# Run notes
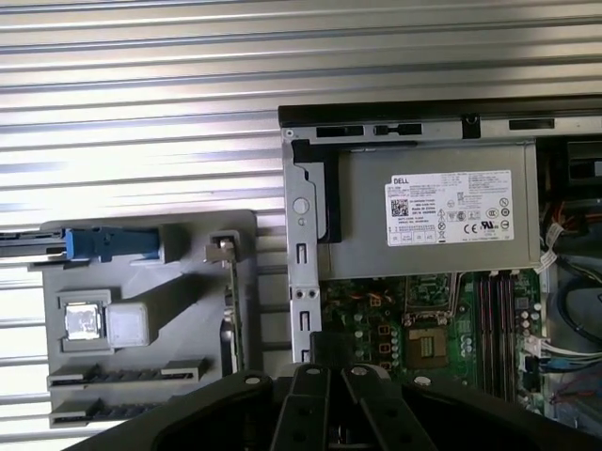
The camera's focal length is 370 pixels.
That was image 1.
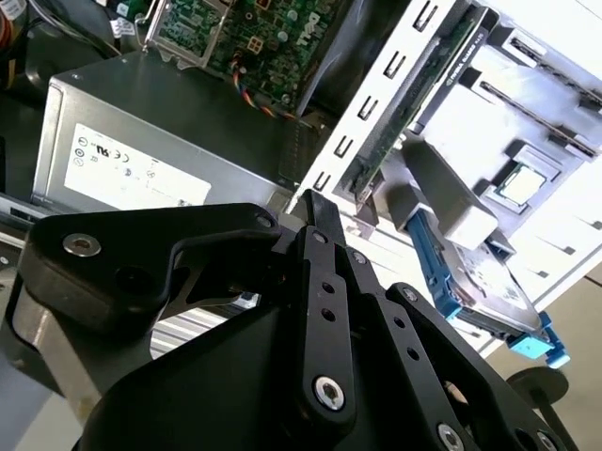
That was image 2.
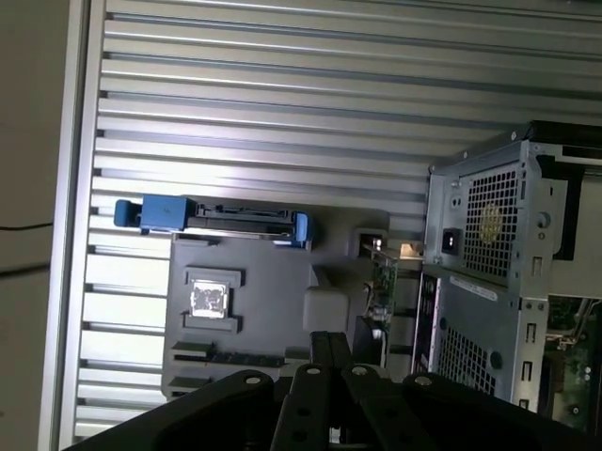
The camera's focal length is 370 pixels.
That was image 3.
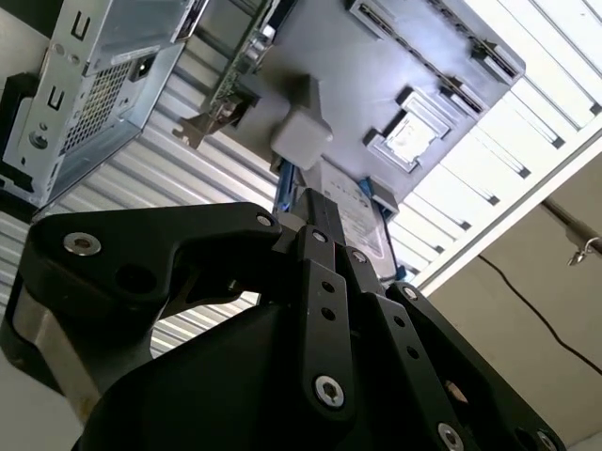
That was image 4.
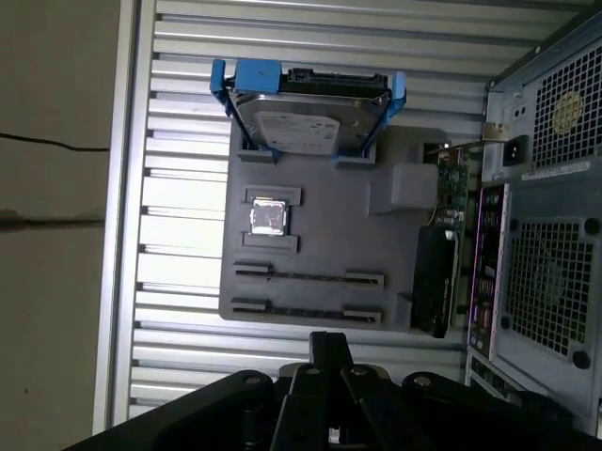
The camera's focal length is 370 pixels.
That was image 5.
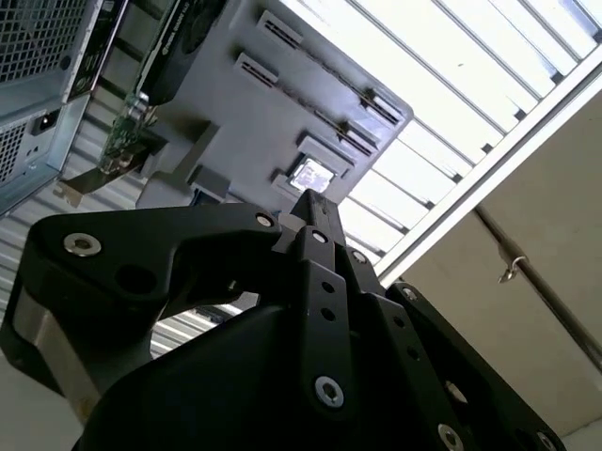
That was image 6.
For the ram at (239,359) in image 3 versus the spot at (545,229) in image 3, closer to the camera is the spot at (545,229) in image 3.
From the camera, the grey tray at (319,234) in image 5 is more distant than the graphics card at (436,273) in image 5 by 6.3 centimetres.
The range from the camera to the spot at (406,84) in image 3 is 37.6 centimetres.
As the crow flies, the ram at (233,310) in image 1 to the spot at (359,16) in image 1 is 31.1 centimetres.
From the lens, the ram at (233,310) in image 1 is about 29.9 centimetres away.
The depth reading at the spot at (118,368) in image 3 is 38.1 centimetres.
